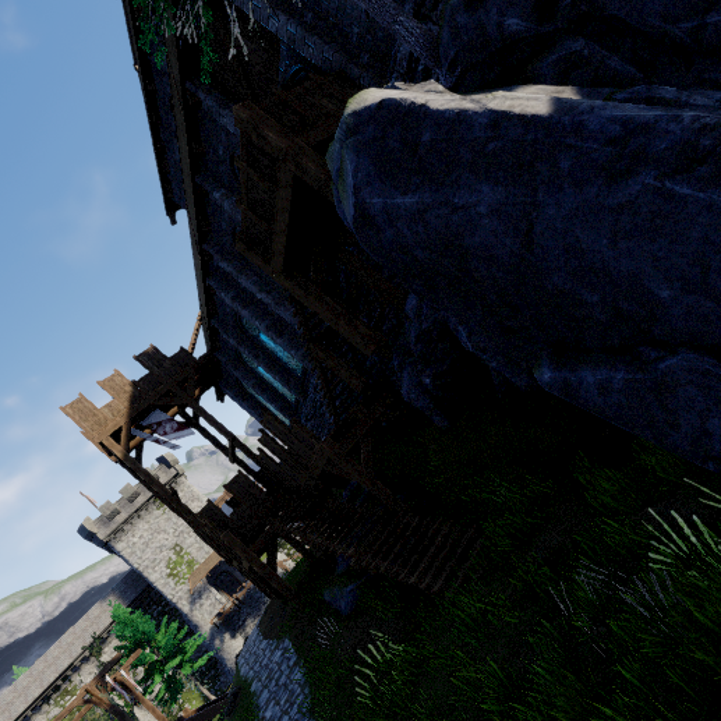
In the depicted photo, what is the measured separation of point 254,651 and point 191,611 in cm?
3484

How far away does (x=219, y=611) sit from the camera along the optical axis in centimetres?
4629

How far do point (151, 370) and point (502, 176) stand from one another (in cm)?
2288

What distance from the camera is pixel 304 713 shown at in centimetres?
1070

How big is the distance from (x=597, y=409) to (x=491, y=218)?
266 centimetres

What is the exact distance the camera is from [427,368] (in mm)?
10807

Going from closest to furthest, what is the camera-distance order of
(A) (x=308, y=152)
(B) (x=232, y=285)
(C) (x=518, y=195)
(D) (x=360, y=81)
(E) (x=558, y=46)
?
1. (C) (x=518, y=195)
2. (E) (x=558, y=46)
3. (A) (x=308, y=152)
4. (D) (x=360, y=81)
5. (B) (x=232, y=285)

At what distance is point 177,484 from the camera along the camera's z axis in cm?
5261

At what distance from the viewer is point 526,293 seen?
444cm

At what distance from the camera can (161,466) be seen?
52.9 metres

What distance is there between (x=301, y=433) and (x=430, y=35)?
386 inches

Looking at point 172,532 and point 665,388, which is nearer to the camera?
point 665,388

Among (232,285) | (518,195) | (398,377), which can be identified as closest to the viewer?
(518,195)

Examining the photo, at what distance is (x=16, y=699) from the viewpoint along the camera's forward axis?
42.0 meters

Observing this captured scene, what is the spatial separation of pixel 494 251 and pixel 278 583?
1477 centimetres

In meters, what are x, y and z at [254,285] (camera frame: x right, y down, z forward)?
(-3.94, -2.77, 17.29)

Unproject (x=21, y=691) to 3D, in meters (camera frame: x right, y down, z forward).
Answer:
(-32.23, 31.66, 42.43)

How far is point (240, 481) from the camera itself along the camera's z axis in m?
21.3

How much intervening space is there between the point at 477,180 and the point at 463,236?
0.56 m

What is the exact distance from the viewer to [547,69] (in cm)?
451

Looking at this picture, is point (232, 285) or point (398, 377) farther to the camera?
point (232, 285)

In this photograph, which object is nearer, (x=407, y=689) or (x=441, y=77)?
(x=441, y=77)

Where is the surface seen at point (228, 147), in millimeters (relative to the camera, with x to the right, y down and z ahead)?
(-3892, -6280, 13970)
